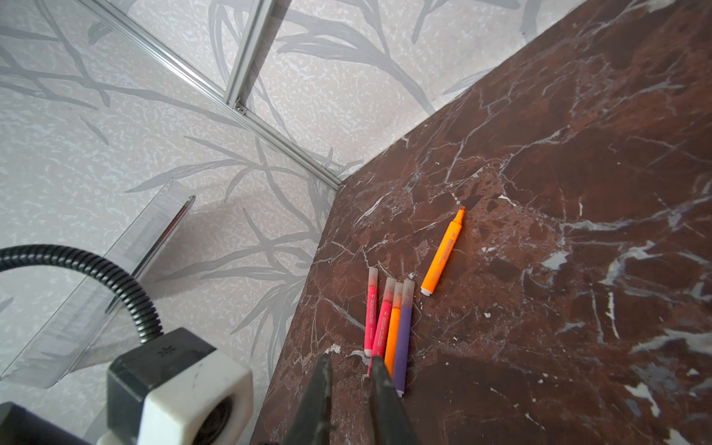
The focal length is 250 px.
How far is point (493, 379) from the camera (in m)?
0.226
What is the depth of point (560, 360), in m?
0.196
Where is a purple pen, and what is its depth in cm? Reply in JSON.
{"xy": [409, 286], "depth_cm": 34.9}
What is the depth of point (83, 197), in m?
0.508
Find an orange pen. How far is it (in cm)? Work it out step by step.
Pixel: (456, 224)
Edges: (424, 295), (464, 207)
Size in pixels = sqrt((464 - 424)^2 + (295 - 207)^2) = 97 px
Real size: about 12.4 cm
Depth = focal length * real size / size in pixels = 250 * 12.4 / 97 = 32.0 cm
